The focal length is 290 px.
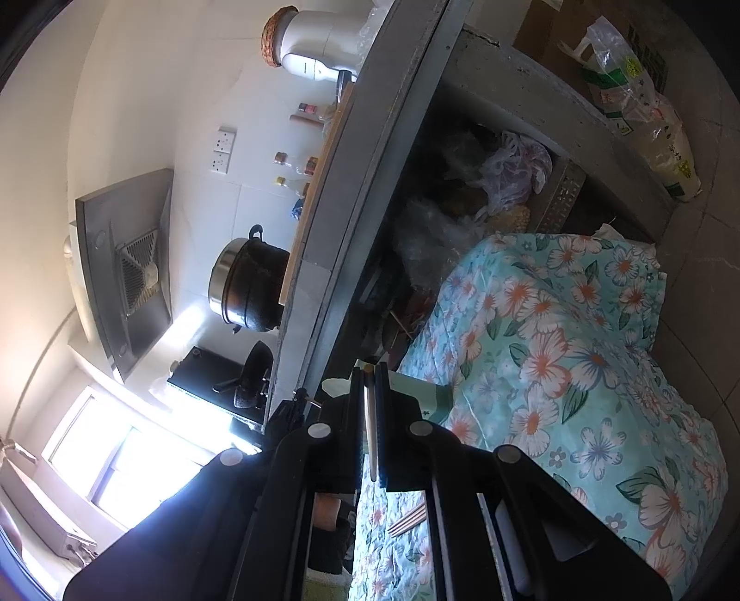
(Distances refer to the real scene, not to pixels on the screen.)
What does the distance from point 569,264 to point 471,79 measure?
1.112 feet

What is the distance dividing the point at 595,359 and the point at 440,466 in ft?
0.694

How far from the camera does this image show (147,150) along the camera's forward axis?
855 millimetres

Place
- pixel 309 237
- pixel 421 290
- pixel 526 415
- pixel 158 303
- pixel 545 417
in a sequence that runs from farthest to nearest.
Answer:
pixel 158 303 > pixel 421 290 > pixel 309 237 > pixel 526 415 > pixel 545 417

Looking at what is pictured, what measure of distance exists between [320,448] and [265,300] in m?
0.735

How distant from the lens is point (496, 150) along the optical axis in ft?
1.673

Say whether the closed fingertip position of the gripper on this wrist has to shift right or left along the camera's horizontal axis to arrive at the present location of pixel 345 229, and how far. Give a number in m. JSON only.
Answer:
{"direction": "left", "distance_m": 0.035}

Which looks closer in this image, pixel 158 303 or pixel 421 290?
pixel 421 290

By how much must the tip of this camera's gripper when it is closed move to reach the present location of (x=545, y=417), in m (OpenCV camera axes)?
(0.155, 0.061, 0.069)

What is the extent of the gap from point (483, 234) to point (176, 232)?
1.252 meters

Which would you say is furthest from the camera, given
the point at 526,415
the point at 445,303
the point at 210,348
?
the point at 210,348

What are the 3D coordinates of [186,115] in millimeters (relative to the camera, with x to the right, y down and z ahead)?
(-731, -770, 784)

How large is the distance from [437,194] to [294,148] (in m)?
0.528

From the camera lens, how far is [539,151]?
0.434 m

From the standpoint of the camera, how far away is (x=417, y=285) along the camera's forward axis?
70.3cm

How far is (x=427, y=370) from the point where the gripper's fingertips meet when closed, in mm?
373

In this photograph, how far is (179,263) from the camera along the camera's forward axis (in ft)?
3.810

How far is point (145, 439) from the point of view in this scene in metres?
1.385

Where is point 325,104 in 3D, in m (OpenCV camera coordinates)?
(-0.130, -0.637, 0.735)

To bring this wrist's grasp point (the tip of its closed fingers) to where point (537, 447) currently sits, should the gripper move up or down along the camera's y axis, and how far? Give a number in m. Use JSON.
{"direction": "down", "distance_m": 0.087}

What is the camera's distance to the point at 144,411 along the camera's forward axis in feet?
4.710

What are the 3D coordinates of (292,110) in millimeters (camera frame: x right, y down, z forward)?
(-253, -671, 789)

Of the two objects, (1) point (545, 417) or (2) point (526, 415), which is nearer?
(1) point (545, 417)

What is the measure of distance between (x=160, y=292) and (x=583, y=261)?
1649 mm

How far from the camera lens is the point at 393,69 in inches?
11.82

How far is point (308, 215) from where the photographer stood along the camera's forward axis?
1.422ft

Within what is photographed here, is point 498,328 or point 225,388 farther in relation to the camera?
point 225,388
